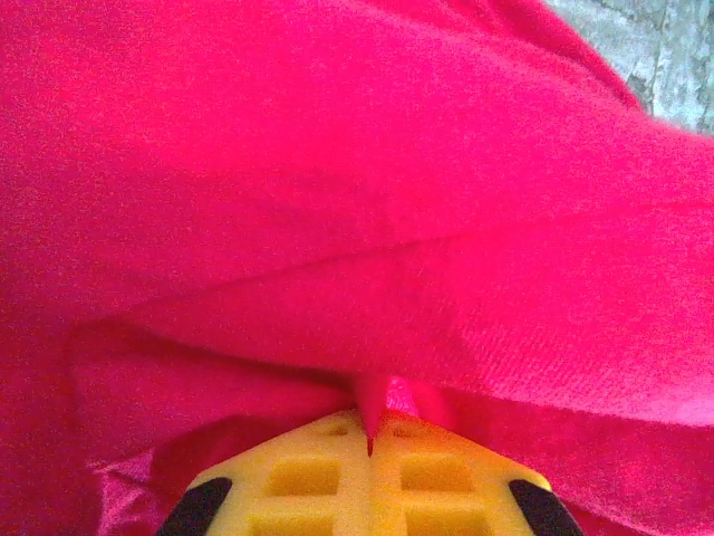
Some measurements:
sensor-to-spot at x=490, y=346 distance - 8.8 cm.
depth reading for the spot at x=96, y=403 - 9.7 cm.
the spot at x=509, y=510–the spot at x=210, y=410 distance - 6.7 cm.
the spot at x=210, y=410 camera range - 9.7 cm.
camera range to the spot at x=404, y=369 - 9.2 cm.
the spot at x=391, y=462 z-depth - 6.8 cm.
